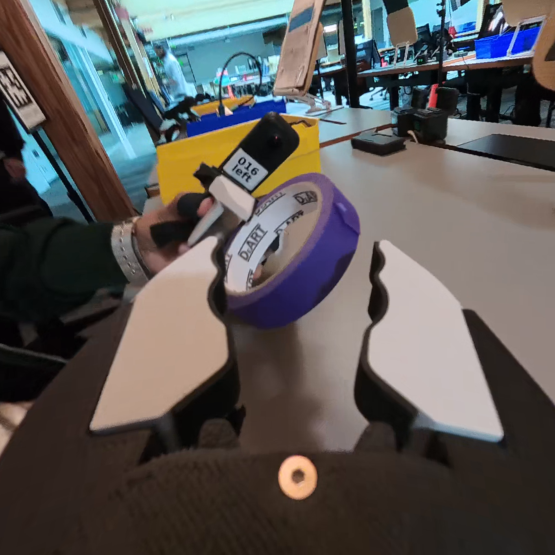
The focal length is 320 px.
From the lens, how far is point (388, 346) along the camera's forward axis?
0.257 ft

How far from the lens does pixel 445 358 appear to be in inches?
2.95

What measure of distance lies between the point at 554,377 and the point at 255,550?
22.4 cm

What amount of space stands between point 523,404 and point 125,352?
89mm

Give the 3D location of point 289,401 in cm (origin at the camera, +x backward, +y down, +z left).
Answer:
(-22.0, 8.3, -1.0)

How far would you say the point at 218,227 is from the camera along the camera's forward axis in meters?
0.257

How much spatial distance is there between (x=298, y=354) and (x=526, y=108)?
7.415 ft

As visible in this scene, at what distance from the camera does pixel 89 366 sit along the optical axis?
3.03 inches

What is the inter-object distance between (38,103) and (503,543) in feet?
6.722

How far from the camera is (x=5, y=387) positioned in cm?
32.8

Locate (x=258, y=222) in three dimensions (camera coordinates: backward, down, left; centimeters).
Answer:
(-22.0, -3.9, 1.1)

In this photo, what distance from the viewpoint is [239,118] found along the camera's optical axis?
83.2 cm

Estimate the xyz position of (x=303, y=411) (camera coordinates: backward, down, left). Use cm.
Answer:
(-21.2, 8.7, -1.9)

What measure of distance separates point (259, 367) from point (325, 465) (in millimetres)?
202

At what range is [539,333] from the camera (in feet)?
0.694

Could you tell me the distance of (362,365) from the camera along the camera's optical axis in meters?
0.074

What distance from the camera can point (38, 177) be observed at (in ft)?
16.275

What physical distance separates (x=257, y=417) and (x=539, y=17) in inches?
87.69
